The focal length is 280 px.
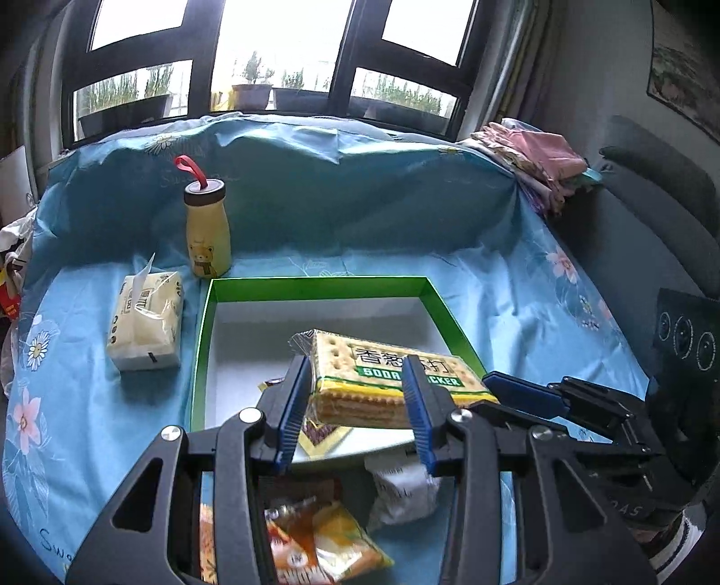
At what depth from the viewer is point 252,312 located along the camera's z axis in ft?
1.042

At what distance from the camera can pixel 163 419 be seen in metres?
0.206

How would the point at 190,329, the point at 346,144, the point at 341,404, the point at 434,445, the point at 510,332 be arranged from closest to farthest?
the point at 434,445 → the point at 341,404 → the point at 190,329 → the point at 510,332 → the point at 346,144

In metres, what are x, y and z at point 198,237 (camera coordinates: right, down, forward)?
(-0.225, -0.078, 0.329)

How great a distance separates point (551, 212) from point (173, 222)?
979 mm

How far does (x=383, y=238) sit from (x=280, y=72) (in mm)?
954

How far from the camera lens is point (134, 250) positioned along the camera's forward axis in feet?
1.164

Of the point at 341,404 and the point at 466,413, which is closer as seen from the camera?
the point at 466,413

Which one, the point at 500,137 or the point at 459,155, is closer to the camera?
the point at 459,155

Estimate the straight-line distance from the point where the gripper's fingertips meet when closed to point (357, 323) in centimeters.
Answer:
23.4

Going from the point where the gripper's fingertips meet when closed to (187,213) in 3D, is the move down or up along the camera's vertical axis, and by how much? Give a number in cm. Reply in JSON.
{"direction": "up", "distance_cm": 14.5}

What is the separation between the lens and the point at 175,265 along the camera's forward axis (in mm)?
366

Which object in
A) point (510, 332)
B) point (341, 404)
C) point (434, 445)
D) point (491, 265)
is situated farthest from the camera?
point (491, 265)

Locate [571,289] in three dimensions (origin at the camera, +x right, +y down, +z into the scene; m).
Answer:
(0.509, -0.012, 0.528)

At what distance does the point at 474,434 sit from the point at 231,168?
1.639 ft

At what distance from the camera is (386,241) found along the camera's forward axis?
51.8cm

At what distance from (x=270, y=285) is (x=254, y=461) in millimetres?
255

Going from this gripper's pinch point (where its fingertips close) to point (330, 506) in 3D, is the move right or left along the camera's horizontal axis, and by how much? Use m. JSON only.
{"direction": "left", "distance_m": 0.024}

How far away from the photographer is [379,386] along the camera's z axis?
12.0 cm

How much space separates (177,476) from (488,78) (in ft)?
5.149

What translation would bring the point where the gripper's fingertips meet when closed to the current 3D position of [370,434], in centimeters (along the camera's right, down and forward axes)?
(1.0, 10.6, 12.4)

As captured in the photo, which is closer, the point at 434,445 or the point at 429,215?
the point at 434,445

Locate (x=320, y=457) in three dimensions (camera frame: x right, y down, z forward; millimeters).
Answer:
(-28, 111, 163)

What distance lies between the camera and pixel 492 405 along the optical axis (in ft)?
0.369

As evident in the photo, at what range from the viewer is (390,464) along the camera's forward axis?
7.19 inches

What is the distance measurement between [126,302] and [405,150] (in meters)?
0.546

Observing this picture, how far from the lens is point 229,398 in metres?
0.248
